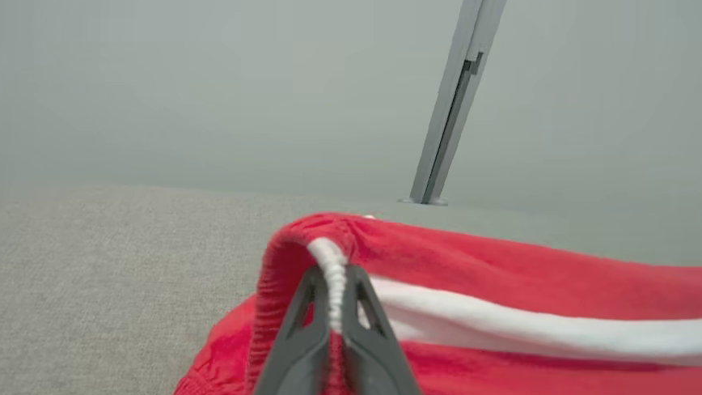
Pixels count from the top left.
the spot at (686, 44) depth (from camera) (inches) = 26.4
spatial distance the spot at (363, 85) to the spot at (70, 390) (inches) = 21.0
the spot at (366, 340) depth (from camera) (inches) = 3.0
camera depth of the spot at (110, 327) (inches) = 8.6
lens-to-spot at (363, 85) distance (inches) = 24.4
